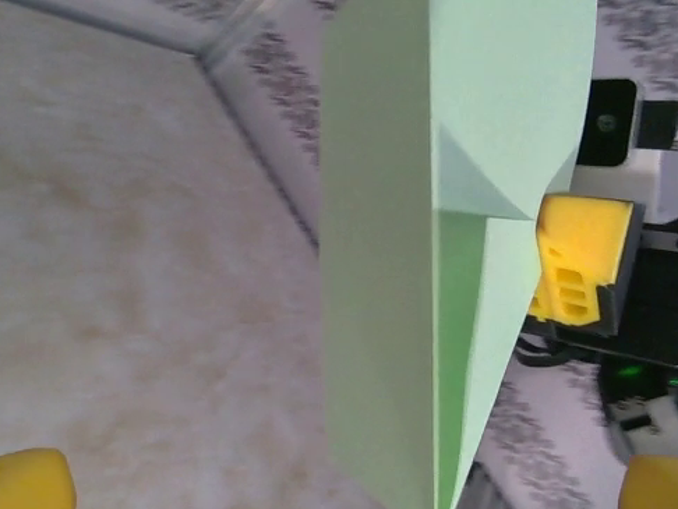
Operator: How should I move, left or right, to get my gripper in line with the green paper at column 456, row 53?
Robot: Right.
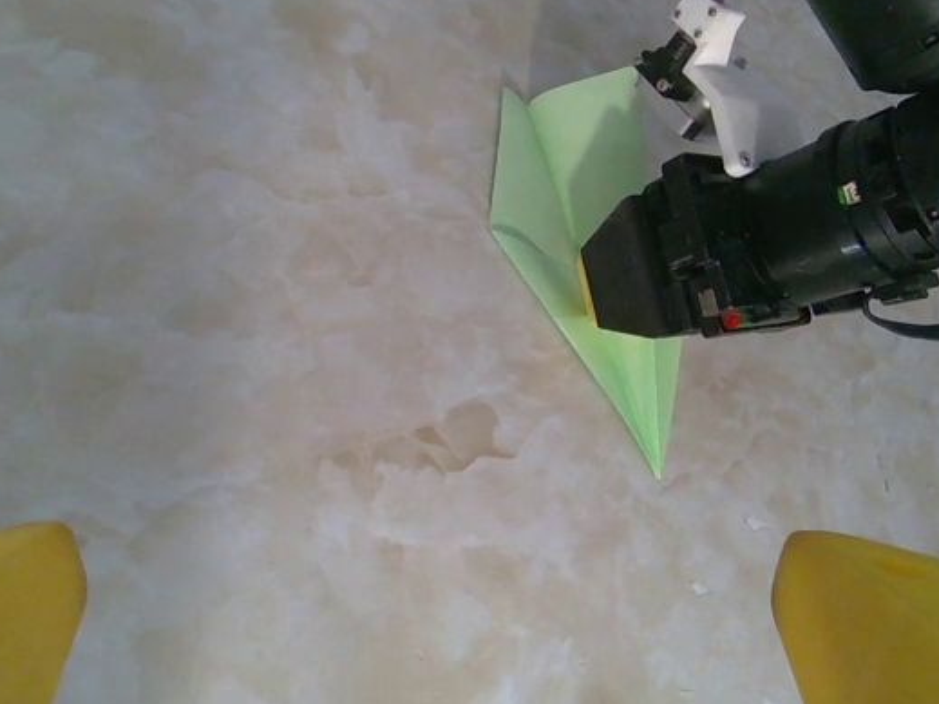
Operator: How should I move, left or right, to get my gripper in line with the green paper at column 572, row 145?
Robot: Right.
